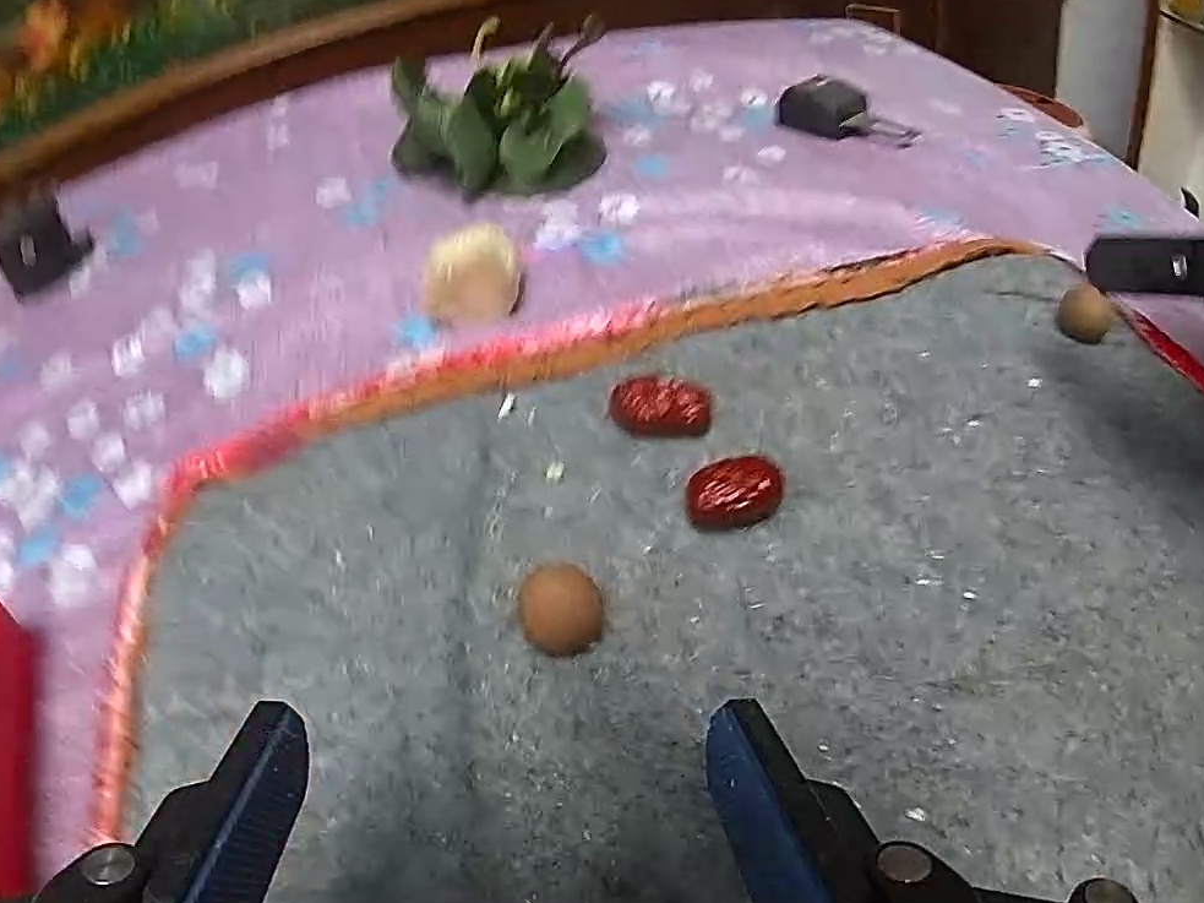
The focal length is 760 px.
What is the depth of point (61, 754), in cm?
19.1
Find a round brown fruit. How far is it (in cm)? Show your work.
Location: (562, 609)
Endpoints: (560, 562), (560, 657)
Apparent span = 657 − 562 = 95 px
True span ≈ 2.3 cm
Depth = focal length × true span / apparent span = 760 × 2.3 / 95 = 18.4 cm
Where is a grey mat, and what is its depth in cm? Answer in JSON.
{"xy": [971, 694], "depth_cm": 15.4}
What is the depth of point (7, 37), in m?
0.913
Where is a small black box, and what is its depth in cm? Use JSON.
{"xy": [30, 248], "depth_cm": 41.7}
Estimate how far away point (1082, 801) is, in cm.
12.7
